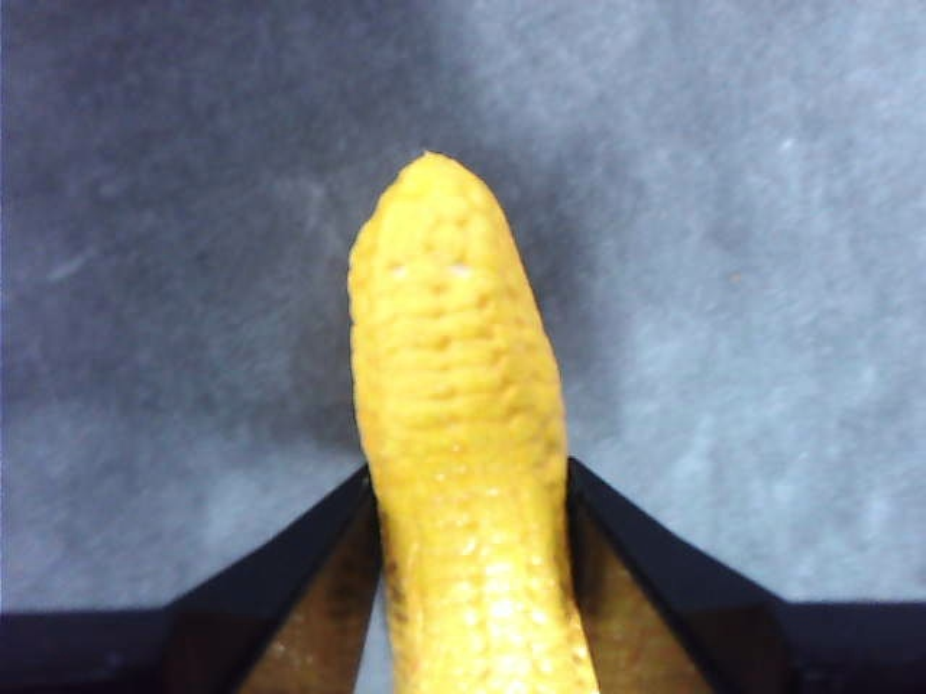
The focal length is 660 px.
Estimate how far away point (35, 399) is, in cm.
13.7
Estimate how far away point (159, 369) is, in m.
0.141
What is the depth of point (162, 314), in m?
0.140
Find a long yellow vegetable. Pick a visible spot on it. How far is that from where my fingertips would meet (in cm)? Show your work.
Where the fingertips would meet: at (473, 480), depth ~ 13.3 cm
Long yellow vegetable: at (457, 398), depth ~ 11.6 cm
Ahead = object depth - fingertip depth = 11.6 - 13.3 = -1.7 cm
Right of the fingertips ~ -0.3 cm
Down from the fingertips ~ -1.8 cm
Distance = sqrt(ahead**2 + right**2 + down**2) = sqrt((-1.7)**2 + (-0.3)**2 + (-1.8)**2) = 2.5 cm
